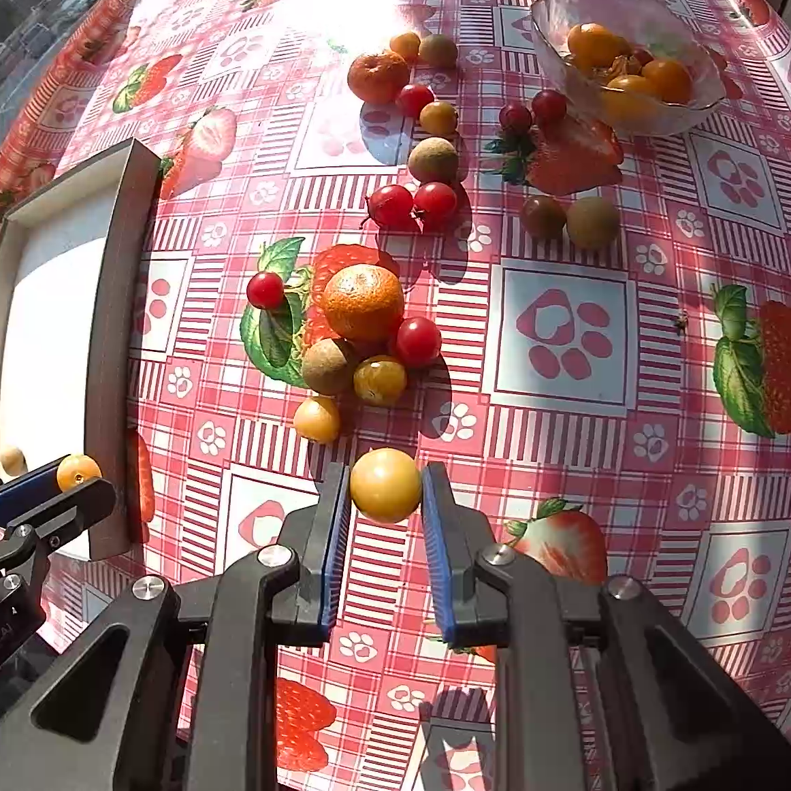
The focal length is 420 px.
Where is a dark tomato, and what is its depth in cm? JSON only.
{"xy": [418, 340], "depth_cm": 18.0}
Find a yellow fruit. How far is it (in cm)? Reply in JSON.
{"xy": [384, 482], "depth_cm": 11.1}
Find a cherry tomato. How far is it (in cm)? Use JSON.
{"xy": [266, 288], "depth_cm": 20.5}
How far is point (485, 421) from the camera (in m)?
0.19
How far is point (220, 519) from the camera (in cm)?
20.6
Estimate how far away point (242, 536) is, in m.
0.20
